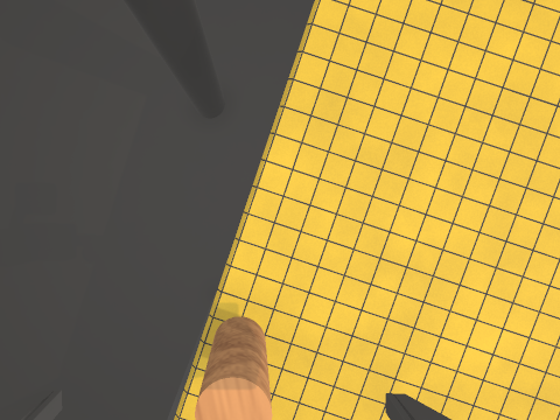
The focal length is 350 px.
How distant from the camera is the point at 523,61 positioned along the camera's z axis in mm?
195

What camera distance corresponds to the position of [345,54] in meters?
0.188

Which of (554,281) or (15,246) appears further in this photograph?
(15,246)

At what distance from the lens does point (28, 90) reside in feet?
3.239

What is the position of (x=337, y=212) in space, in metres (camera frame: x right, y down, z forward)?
(0.030, 0.002, 0.192)

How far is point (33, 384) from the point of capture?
1.028 metres

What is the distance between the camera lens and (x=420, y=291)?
0.197 m

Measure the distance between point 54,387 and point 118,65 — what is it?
101.1cm

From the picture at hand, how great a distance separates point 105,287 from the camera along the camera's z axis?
1.033 m

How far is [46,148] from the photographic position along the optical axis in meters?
0.999

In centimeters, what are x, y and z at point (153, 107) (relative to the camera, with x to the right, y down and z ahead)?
(-37.9, -30.5, 102.0)

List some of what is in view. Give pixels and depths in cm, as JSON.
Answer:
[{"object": "cylinder", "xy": [236, 375], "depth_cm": 12.9}]

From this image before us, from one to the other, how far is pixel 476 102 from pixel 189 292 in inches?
38.92

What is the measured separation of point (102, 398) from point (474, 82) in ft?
4.132

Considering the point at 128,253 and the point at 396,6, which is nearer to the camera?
the point at 396,6

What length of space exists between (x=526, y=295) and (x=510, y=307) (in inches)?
0.41

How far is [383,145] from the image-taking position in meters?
0.192
